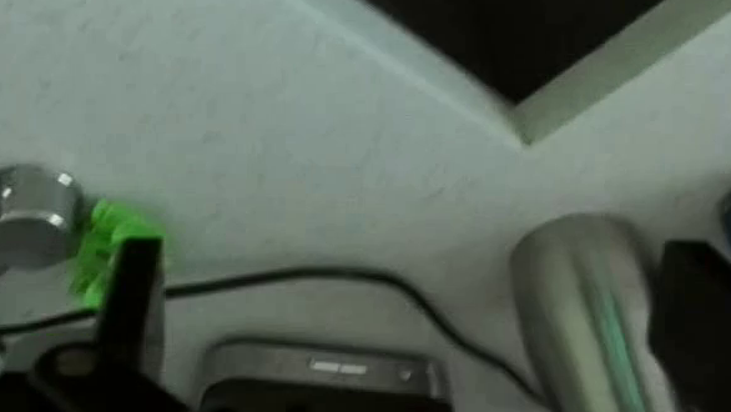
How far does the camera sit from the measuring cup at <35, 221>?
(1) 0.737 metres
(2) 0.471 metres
2
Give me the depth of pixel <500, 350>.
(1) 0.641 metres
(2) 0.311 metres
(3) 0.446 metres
1
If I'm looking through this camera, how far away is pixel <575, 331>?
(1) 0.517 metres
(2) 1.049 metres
1
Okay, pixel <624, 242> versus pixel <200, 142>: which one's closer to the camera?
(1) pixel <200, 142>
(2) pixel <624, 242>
1
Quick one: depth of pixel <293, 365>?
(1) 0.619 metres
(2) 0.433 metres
1
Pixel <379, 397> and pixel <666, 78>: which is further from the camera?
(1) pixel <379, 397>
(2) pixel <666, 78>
1
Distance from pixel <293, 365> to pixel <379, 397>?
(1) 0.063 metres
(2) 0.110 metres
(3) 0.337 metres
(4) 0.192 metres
1
